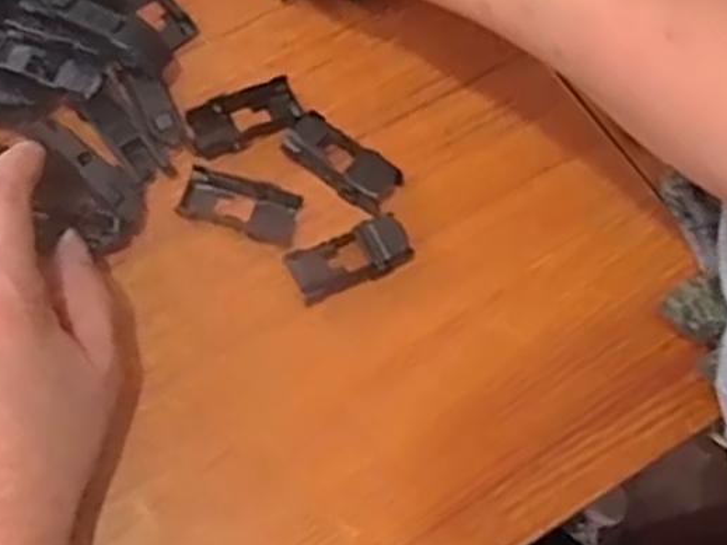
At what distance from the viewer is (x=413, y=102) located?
0.454m

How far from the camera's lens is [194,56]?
1.467 ft

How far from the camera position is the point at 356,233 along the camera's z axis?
1.345ft

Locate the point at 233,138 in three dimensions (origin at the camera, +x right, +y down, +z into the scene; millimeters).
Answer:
(-61, -63, 431)

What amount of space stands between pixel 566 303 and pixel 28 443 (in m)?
0.234

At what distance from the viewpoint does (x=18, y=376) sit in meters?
0.323

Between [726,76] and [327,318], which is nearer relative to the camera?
[726,76]

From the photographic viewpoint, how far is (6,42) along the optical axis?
419 mm

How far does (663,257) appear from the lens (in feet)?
1.454

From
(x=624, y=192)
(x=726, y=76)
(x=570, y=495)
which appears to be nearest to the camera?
(x=726, y=76)

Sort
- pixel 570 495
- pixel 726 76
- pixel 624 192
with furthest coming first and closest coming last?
1. pixel 624 192
2. pixel 570 495
3. pixel 726 76

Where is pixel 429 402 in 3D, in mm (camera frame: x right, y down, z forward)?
(27, 54, 407)

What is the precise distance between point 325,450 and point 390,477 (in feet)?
0.092

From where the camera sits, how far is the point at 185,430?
0.385 m

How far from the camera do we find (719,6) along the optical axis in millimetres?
330

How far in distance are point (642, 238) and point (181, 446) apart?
0.744 feet

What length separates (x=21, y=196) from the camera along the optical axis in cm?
33.7

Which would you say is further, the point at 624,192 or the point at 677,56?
the point at 624,192

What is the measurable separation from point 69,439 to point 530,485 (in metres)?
0.186

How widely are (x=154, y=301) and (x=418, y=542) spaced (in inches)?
5.77

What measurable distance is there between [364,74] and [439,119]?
0.043 m

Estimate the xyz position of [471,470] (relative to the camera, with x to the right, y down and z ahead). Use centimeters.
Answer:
(4.3, 8.0, 40.0)

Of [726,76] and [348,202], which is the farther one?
[348,202]
